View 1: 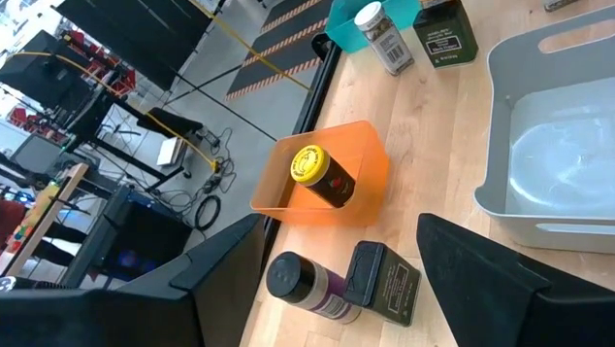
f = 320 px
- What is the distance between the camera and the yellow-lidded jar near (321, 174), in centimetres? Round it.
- 35 centimeters
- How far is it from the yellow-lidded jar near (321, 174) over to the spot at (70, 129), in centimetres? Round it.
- 273 centimeters
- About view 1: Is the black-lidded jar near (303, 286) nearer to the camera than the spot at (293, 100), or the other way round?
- The black-lidded jar near (303, 286)
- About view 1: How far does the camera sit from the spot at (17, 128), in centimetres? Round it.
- 324 centimeters
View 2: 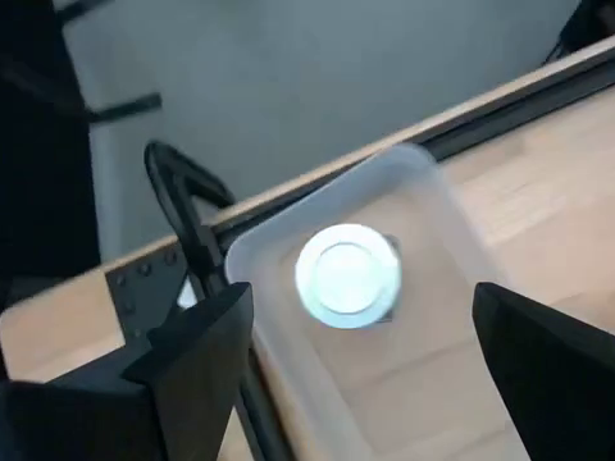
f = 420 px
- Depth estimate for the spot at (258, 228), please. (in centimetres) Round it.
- 23 centimeters
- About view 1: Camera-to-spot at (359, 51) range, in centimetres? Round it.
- 62 centimeters
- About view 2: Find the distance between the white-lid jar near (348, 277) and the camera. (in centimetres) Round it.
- 18 centimeters
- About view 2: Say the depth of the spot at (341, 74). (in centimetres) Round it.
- 118 centimeters
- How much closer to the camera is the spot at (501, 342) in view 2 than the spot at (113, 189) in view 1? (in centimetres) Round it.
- 229 centimeters
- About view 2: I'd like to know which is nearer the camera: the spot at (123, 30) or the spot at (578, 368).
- The spot at (578, 368)
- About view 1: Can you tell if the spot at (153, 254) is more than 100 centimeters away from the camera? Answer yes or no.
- Yes
